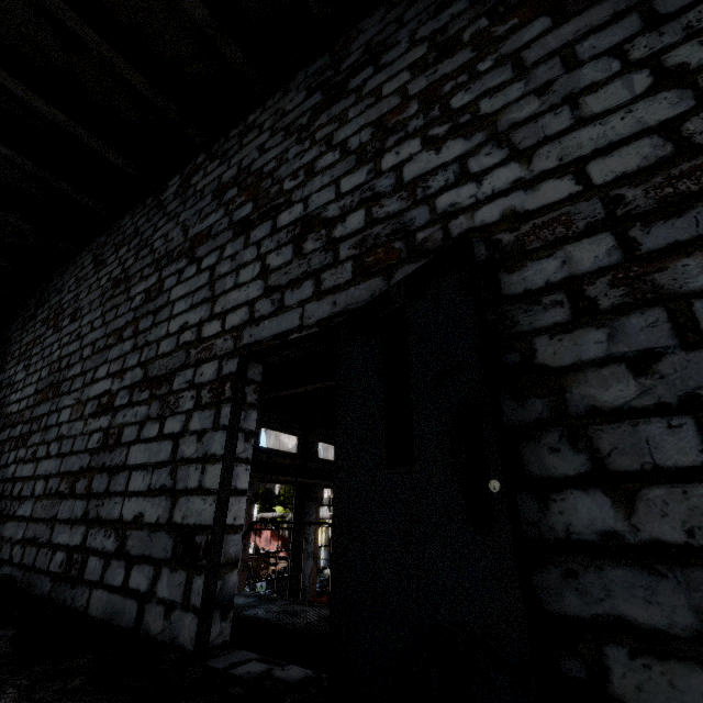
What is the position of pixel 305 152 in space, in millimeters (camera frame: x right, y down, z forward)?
(-505, -2209, 3895)

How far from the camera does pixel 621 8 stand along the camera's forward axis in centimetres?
226

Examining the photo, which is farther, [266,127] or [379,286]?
[266,127]

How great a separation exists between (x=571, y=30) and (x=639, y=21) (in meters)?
0.41

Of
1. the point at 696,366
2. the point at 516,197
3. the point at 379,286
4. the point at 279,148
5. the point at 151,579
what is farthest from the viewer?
the point at 279,148

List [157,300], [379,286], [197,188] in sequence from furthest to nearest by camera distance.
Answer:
[197,188], [157,300], [379,286]

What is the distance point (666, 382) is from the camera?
4.85 feet

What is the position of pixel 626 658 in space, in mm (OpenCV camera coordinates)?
(994, 1109, 1270)

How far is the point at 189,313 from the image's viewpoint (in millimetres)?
4082

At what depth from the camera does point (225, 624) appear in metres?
2.58

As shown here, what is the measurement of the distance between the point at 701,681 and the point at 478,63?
380 centimetres

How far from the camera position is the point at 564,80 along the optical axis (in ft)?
7.57

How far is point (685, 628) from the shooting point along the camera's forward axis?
1.22 m

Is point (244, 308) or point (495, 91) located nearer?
point (495, 91)

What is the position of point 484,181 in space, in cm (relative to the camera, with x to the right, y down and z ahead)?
(90, -115, 238)

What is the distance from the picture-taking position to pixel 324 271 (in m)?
2.98

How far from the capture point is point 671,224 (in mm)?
1674

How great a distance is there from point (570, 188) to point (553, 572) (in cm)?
199

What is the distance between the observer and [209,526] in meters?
2.68

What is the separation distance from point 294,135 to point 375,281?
8.91 feet

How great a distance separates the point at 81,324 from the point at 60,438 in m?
2.24

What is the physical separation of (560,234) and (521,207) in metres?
0.33

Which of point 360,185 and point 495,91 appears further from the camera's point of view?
point 360,185
